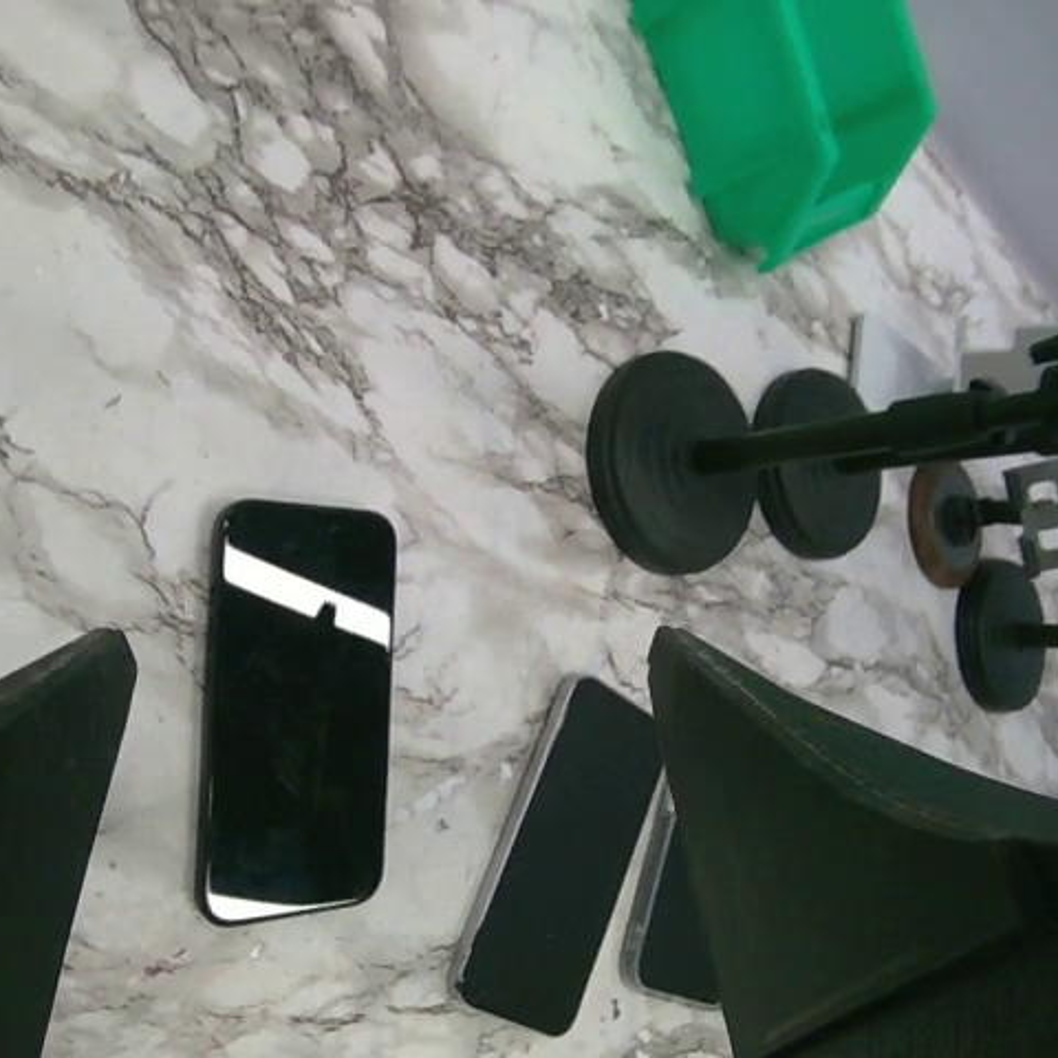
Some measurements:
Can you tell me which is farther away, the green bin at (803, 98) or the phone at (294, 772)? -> green bin
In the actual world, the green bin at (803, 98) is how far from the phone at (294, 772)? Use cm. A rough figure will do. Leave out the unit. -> 37
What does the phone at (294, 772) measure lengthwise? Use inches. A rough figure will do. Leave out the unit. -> 6
